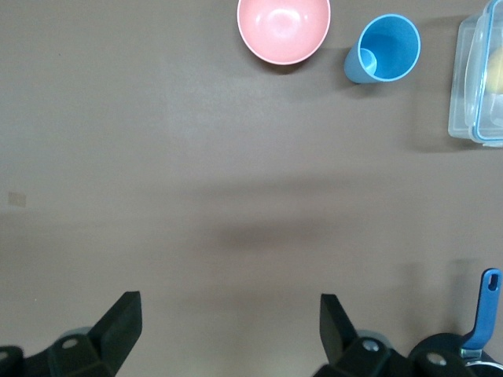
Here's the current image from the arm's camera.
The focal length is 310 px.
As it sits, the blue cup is 10.4 centimetres tall.
